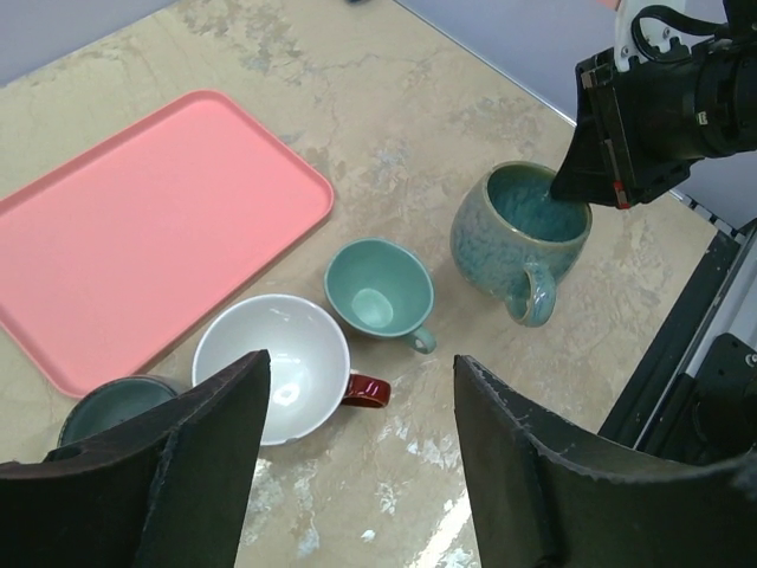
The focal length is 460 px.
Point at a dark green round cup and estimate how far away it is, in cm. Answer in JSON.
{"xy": [114, 408], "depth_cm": 32.5}
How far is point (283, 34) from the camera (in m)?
0.589
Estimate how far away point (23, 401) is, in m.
0.372
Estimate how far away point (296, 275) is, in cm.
45.2
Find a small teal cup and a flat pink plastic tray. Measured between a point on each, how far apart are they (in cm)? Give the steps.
Small teal cup: pixel (379, 289), depth ≈ 44.6 cm
Flat pink plastic tray: pixel (153, 225), depth ≈ 44.9 cm
Gap across the image ≈ 23.0 cm
Depth gap = 44.9 − 44.6 = 0.3 cm
Distance = √(gap across the image² + depth gap²) = √(23.0² + 0.3²) = 23.0 cm
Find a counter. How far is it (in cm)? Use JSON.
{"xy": [390, 107], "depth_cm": 56.2}
